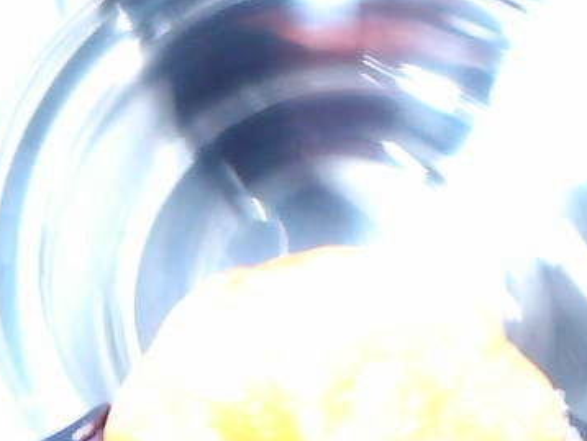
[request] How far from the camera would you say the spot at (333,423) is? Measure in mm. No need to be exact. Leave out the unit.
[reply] 98
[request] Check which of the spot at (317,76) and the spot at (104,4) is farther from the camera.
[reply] spot at (317,76)
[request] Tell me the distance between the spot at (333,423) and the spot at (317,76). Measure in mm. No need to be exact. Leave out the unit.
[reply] 227
